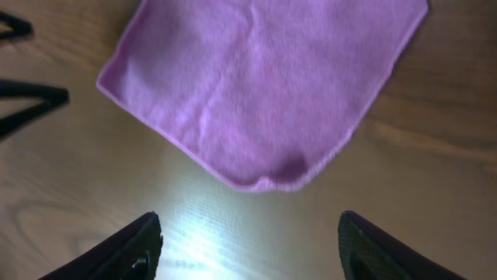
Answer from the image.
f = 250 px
up/down in my cam frame to face the cloth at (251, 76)
Use a full sentence.
=> Judging by the wrist camera, the tool tip reaches alignment with the cloth by moving up.
For the cloth, what's the left/right correction for the gripper? Use a full sentence.
=> The lateral shift required before the jaws line up with the cloth is 4 mm right.
Distance from the jaw tips to the cloth along the approach axis? Use a full sentence.
=> Measured along the approach axis, the fingertips are short of the cloth by 208 mm.
